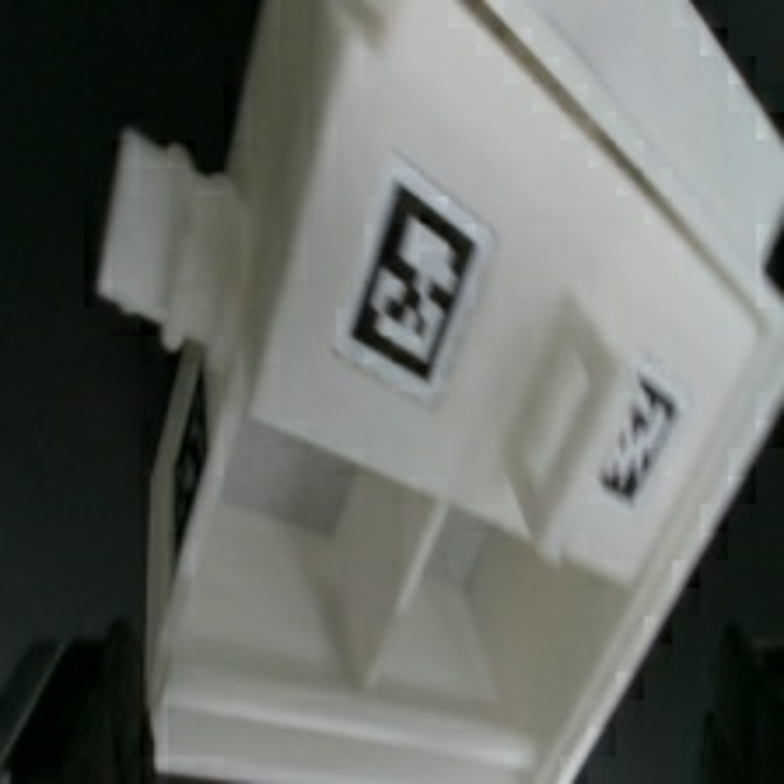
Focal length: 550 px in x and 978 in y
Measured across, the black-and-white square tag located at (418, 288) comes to 2 cm.
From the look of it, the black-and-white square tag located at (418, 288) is 11 cm from the camera.
